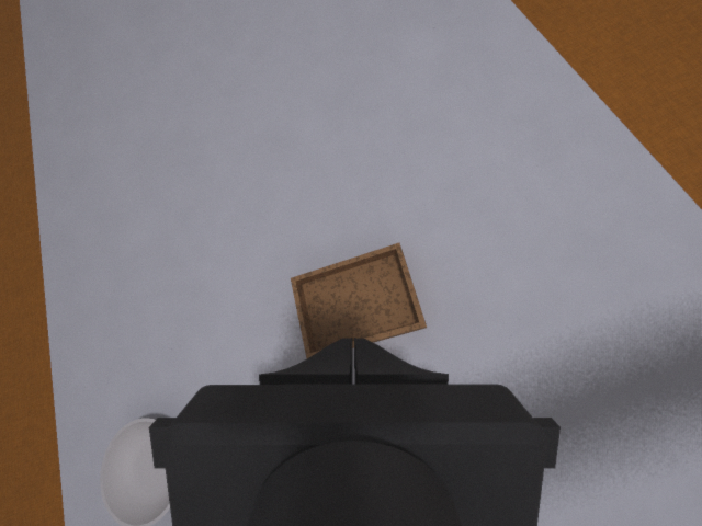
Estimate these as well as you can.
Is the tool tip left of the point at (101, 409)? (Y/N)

N

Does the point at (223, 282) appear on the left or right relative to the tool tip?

left

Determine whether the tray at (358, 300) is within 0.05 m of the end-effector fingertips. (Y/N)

N

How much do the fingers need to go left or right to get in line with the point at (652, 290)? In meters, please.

0.223 m to the right

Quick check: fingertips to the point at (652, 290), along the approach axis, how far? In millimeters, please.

71 mm

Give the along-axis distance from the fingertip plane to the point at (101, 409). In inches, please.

5.4 in

